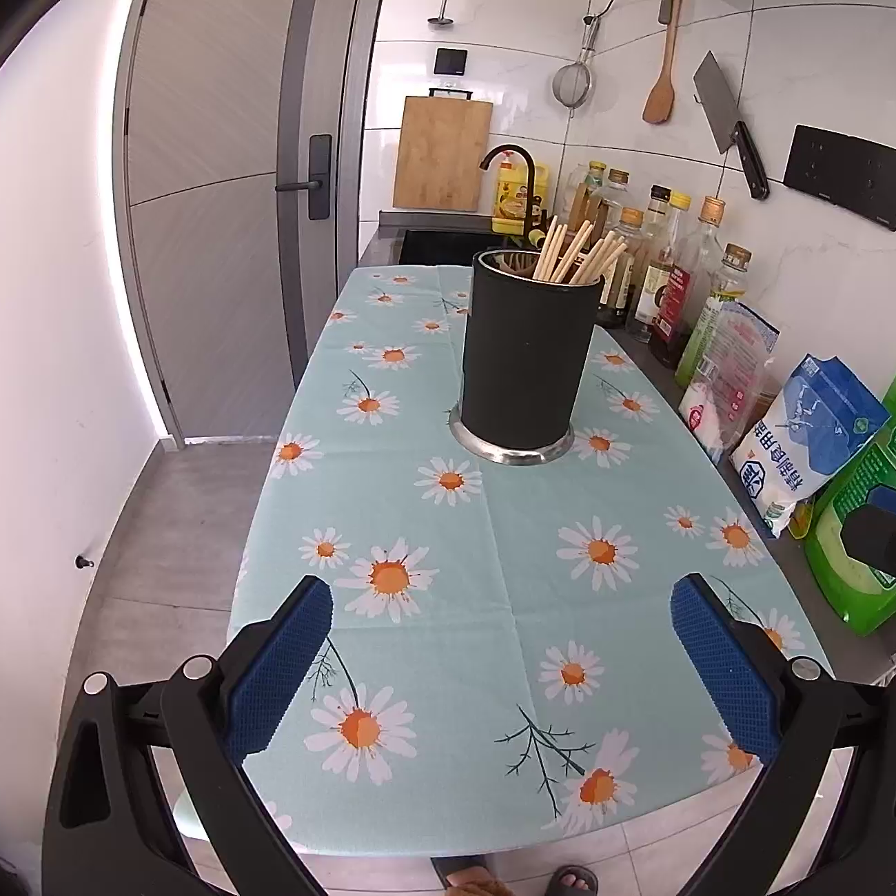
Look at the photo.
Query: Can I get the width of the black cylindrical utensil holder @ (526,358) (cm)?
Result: About 10.0 cm.
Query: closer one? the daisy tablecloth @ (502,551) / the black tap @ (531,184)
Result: The daisy tablecloth.
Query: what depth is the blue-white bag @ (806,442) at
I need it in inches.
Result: About 12.7 in.
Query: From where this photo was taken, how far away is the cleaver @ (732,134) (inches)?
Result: About 15.5 in.
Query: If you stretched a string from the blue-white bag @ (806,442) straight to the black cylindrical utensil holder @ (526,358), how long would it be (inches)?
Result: About 10.6 in.
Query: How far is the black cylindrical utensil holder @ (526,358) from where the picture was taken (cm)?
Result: About 31.8 cm.
